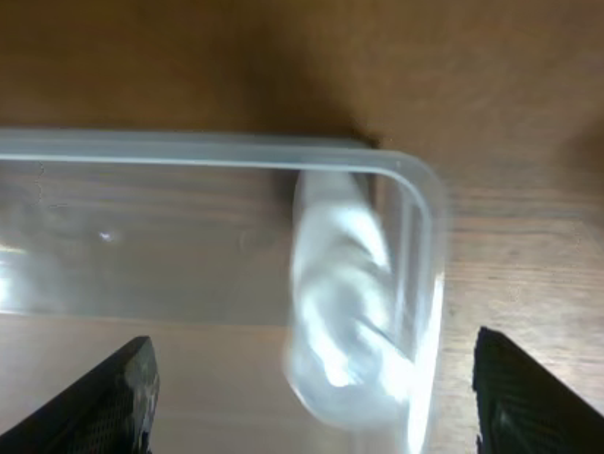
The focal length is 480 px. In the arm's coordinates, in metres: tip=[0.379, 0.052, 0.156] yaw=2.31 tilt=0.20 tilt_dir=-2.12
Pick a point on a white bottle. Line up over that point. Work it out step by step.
White bottle: pixel (337, 292)
Where the gripper would land: (307, 260)
Error right in the picture: about 0.009 m
Error up in the picture: about -0.007 m
Picture right, in the arm's axes = (cos(yaw), sin(yaw)) = (cos(2.31), sin(2.31)) = (-0.674, 0.739)
Picture up, in the arm's axes = (-sin(yaw), cos(yaw)) = (-0.739, -0.674)
Move = error right * picture right + error up * picture up = 0.009 * (-0.674, 0.739) + (-0.007) * (-0.739, -0.674) = (-0.001, 0.011) m
New position = tip + move = (0.379, 0.052) + (-0.001, 0.011) = (0.378, 0.063) m
Distance to move = sqrt((-0.001)^2 + 0.011^2) = 0.011 m
Lined up already (within 0.02 m)? 0.011 < 0.02, so yes
